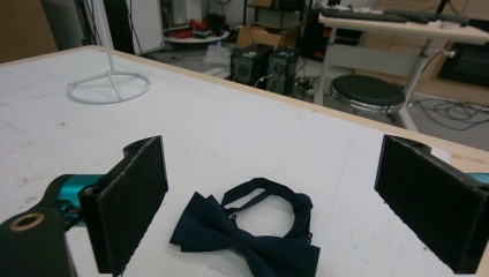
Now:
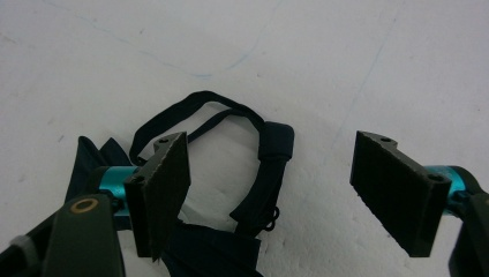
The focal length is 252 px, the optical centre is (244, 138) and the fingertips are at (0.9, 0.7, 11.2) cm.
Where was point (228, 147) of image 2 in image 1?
[273, 211]
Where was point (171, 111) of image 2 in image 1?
[242, 186]
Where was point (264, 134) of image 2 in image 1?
[296, 197]
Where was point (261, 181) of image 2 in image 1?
[297, 220]
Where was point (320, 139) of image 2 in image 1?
[323, 206]
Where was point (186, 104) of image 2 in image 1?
[248, 184]
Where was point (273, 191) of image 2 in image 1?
[307, 222]
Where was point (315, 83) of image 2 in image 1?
[314, 182]
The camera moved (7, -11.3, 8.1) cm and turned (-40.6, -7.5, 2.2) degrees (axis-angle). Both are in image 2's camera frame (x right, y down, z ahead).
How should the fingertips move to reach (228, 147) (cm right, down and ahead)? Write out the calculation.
Match in image 1: (273, 211)
Lens distortion: small
Without the rotation = (273, 211) rotated by (40.6, 7.5, -2.2) degrees = (311, 21)
Shift in y = 21 - 147 = -126 px
Pixels from centre = 21 - 138 = -117 px
Depth = (focal length * move down - pixels from centre * move ahead) / shift = (252 * (-11.3) - (-117) * 8.1) / (-126) = (-2847.6 - (-947.7)) / (-126) = -1899.9 / (-126) = 15.1 cm
Right of the camera = (x - centre x) * depth / focal length = (228 - 244) * 15.1 / 252 = -1.0 cm
Down from the camera = (y - centre y) * depth / focal length = (147 - 138) * 15.1 / 252 = 0.5 cm
Offset = (right, down, depth) - fingertips = (-1.0, 0.5, 15.1) - (0.9, 0.7, 11.2) = (-1.9, -0.2, 3.9) cm
Between the fingers? no
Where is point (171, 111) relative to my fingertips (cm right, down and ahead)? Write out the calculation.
Match in image 1: (242, 186)
Lens distortion: small
Without the rotation = (242, 186) rotated by (40.6, 7.5, -2.2) degrees = (277, -8)
Shift in y = -8 - 111 = -119 px
Pixels from centre = -8 - 138 = -146 px
Depth = (focal length * move down - pixels from centre * move ahead) / shift = (252 * (-11.3) - (-146) * 8.1) / (-119) = (-2847.6 - (-1182.6)) / (-119) = -1665 / (-119) = 14.0 cm
Right of the camera = (x - centre x) * depth / focal length = (171 - 244) * 14.0 / 252 = -4.1 cm
Down from the camera = (y - centre y) * depth / focal length = (111 - 138) * 14.0 / 252 = -1.5 cm
Offset = (right, down, depth) - fingertips = (-4.1, -1.5, 14.0) - (0.9, 0.7, 11.2) = (-5.0, -2.2, 2.8) cm
Between the fingers? no
